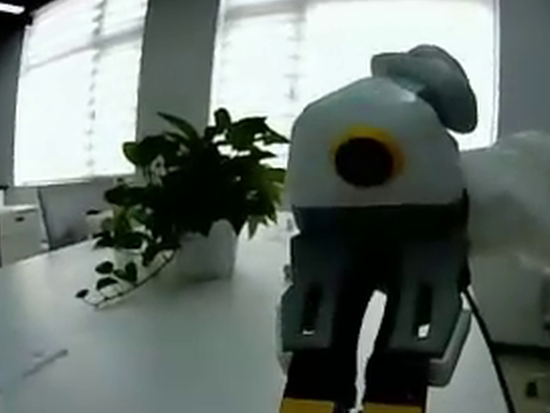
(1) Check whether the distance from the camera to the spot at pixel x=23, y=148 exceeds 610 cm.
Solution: no
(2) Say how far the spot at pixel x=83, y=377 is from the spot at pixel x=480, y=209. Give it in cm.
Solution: about 46.9 cm
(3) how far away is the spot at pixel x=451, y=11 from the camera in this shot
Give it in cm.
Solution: about 222.1 cm
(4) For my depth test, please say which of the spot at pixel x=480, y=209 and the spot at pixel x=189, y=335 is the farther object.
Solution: the spot at pixel x=189, y=335
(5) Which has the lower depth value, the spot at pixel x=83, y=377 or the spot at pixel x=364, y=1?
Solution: the spot at pixel x=83, y=377
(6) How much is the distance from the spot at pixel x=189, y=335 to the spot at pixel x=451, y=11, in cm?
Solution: about 242.0 cm
